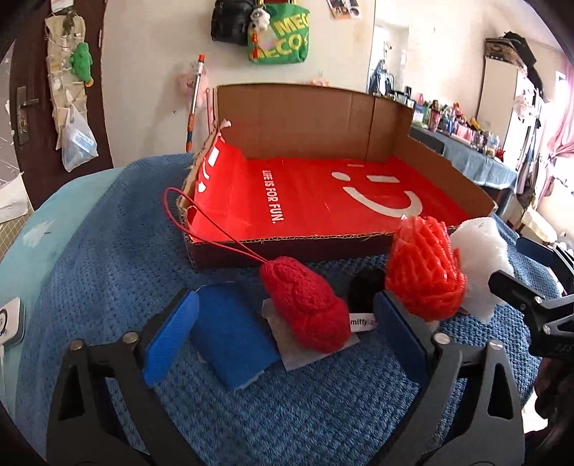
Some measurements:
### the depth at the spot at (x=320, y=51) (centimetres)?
98.3 centimetres

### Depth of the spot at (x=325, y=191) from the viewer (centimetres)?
29.1 centimetres

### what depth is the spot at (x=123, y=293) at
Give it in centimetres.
14.0 centimetres

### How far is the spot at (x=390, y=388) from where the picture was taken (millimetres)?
104 millimetres

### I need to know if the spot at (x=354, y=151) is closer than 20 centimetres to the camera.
no

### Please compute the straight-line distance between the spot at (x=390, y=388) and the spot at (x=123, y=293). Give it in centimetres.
21.0 centimetres

